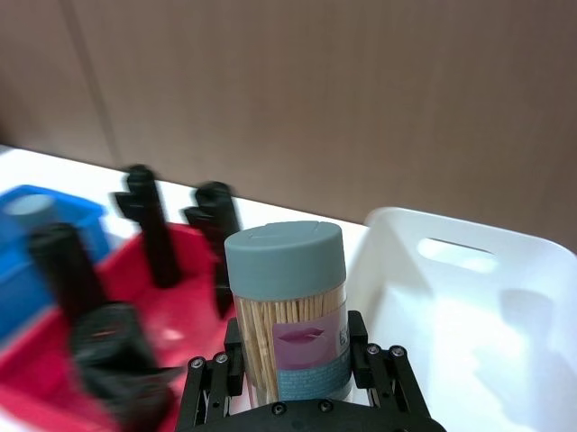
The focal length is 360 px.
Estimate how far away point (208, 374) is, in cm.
13.8
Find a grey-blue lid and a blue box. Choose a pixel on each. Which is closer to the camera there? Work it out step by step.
Grey-blue lid: at (283, 260), depth ≈ 11.8 cm
Blue box: at (24, 294), depth ≈ 40.8 cm
Comparison: 11.8 < 40.8
Closer to the camera: grey-blue lid
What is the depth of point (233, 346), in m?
0.145
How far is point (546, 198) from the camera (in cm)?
43.4
